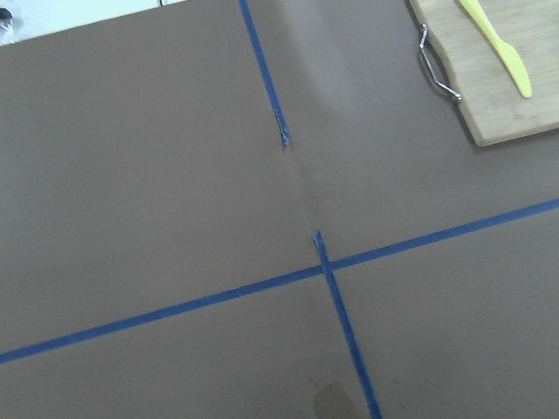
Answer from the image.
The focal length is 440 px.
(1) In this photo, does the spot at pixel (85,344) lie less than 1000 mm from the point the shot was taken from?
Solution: yes
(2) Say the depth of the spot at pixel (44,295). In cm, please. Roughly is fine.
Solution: 47 cm
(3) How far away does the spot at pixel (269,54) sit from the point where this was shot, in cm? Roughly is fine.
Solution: 56 cm
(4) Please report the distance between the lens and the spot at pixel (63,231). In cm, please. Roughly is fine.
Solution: 50 cm
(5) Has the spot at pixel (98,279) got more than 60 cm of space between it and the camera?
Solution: no
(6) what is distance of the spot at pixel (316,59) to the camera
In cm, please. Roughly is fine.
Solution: 56 cm
